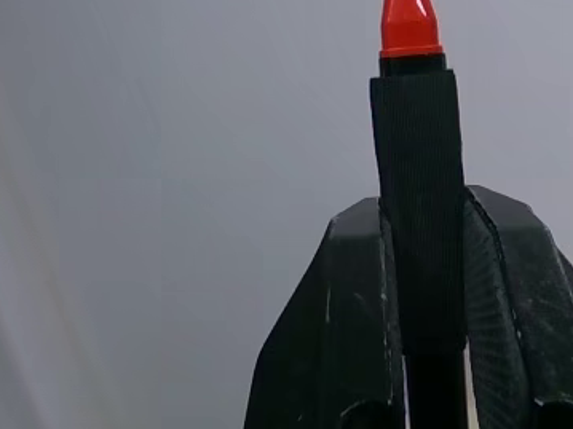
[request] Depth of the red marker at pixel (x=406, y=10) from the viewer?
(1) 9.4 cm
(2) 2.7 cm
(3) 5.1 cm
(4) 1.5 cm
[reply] 1
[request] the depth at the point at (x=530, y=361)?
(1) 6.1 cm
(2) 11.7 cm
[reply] 1
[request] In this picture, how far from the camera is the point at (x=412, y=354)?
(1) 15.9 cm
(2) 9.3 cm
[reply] 2
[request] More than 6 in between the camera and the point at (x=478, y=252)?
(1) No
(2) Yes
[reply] 1
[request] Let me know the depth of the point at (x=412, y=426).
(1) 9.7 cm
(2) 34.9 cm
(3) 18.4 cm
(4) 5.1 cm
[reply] 1
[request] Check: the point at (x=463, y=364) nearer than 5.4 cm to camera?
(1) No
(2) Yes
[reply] 1
